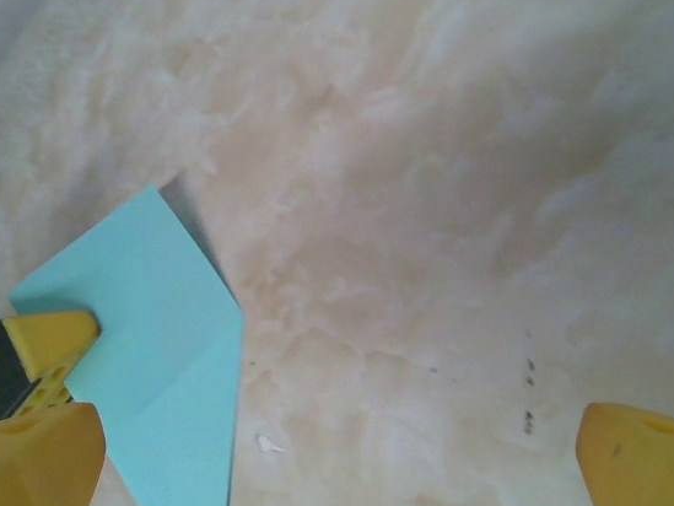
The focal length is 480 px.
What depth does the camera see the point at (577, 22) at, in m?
0.147 meters

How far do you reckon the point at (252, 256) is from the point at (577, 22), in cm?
16.1 centimeters

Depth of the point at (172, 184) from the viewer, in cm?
29.1 centimeters

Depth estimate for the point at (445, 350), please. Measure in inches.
6.3 inches

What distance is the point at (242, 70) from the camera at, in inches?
10.3 inches

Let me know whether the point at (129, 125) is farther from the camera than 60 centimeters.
No

